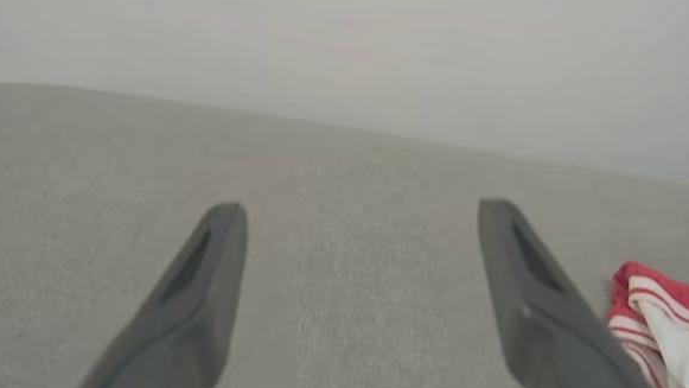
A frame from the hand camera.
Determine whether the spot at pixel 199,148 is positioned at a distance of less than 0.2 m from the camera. No.
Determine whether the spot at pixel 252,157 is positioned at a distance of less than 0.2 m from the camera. No.
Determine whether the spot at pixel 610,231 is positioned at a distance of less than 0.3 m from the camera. No.
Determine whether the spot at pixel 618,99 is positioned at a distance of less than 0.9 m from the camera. Yes.
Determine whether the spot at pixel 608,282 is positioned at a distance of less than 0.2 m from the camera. No.
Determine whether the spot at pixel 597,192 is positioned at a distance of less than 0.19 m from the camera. No.
